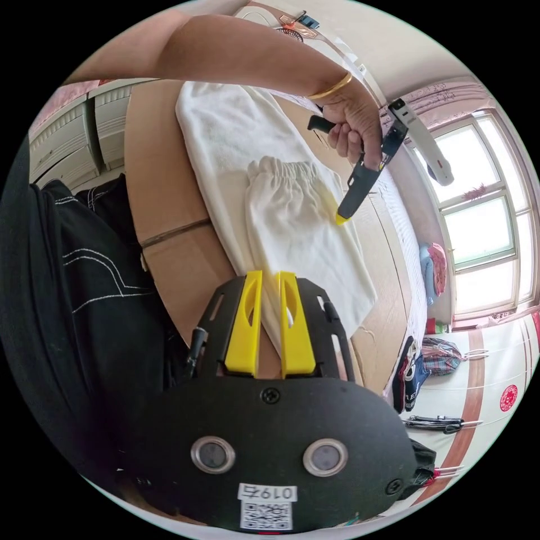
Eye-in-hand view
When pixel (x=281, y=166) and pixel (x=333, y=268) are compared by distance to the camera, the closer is pixel (x=281, y=166).
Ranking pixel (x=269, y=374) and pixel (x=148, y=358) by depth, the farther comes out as pixel (x=269, y=374).
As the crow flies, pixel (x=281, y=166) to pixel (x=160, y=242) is 208 mm.
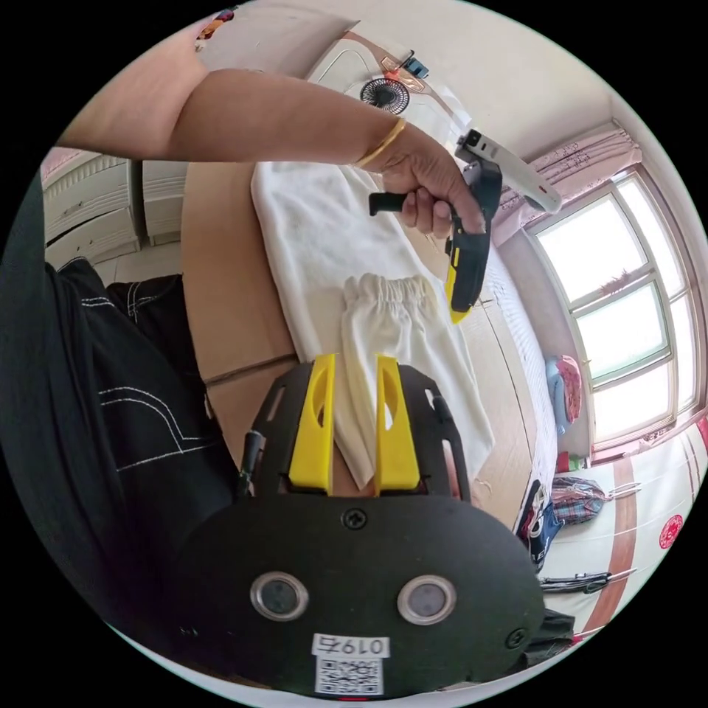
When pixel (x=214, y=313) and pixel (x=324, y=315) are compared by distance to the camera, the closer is pixel (x=214, y=313).
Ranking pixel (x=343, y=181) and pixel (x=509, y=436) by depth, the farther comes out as pixel (x=509, y=436).
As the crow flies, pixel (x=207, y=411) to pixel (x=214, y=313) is 102 mm.
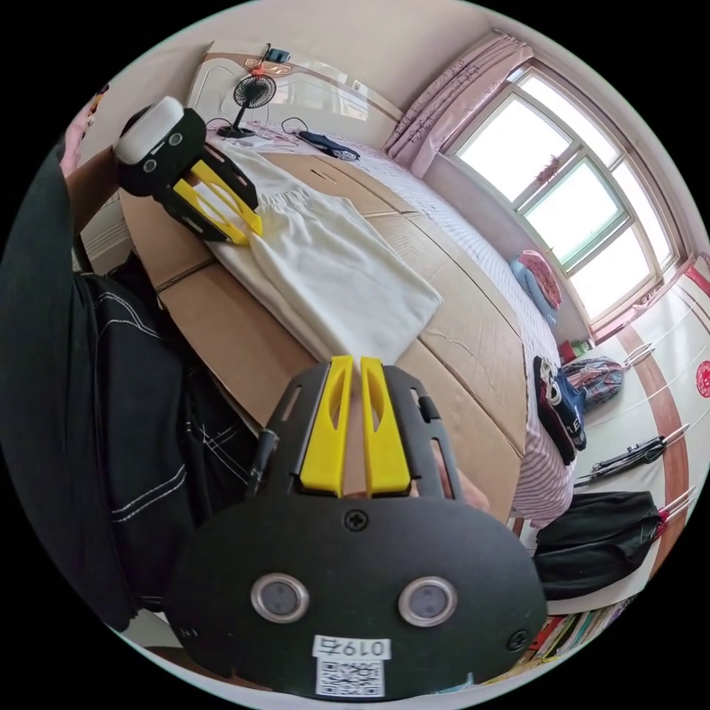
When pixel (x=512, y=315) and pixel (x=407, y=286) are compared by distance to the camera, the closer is pixel (x=407, y=286).
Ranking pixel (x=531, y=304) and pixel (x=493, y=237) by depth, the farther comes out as pixel (x=493, y=237).
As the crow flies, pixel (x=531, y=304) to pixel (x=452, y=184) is 1580 mm.
